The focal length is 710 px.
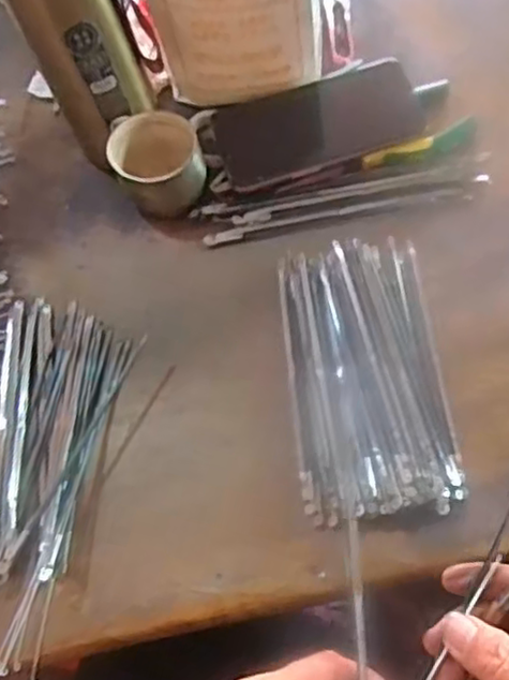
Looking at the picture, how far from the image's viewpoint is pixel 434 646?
30.4cm

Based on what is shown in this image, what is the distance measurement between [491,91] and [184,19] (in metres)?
0.24

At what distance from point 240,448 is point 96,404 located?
0.10 metres

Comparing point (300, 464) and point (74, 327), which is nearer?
point (300, 464)

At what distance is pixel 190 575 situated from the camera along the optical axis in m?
0.45

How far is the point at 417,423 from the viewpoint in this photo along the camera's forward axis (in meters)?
0.44

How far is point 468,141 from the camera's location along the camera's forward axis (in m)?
0.56

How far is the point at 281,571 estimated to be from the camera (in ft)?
1.42

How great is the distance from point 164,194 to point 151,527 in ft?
0.79

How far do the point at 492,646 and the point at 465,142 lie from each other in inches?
15.62

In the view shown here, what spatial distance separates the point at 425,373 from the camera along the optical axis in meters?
0.46

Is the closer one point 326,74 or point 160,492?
point 160,492

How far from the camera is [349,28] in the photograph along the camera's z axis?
0.63 metres

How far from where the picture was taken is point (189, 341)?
516mm

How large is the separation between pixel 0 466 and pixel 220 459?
13.8 centimetres

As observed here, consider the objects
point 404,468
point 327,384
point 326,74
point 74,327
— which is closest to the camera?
point 404,468

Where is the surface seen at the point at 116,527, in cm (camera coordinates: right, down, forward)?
(-8.7, 12.2, 46.3)

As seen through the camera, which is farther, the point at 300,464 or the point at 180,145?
the point at 180,145

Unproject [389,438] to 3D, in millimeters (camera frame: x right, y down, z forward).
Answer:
(84, 62, 429)

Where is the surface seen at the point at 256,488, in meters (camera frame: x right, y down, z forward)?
(0.003, 0.099, 0.463)

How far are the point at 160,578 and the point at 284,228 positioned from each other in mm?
265

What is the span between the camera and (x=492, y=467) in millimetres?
424

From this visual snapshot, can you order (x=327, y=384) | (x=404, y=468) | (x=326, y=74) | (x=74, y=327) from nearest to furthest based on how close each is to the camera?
(x=404, y=468) → (x=327, y=384) → (x=74, y=327) → (x=326, y=74)
